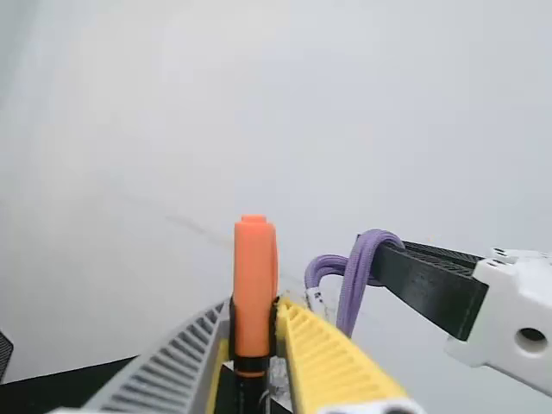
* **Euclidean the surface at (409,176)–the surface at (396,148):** 4.1 centimetres.
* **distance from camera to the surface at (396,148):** 52.2 centimetres.
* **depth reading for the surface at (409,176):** 51.3 centimetres.
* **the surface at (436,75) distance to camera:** 50.8 centimetres.
